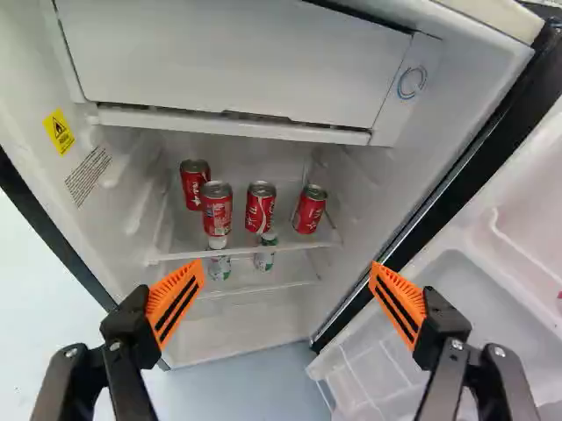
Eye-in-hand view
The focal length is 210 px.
Can u tell how long the red cans at column 261, row 210 is
Use cm. No need to be exact. Return JSON.
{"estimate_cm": 11}

Tell me the width of the red cans at column 261, row 210 in the real world. Use cm. No need to be exact. Return JSON.
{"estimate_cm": 5}

Which of the shelf at column 180, row 256 or the door at column 492, row 276 is the shorter distance from the camera? Return JSON.
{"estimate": "door"}

From the camera's point of view, which is nearer: the white box at column 229, row 61 or the red cans at column 261, row 210? Return JSON.
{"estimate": "white box"}

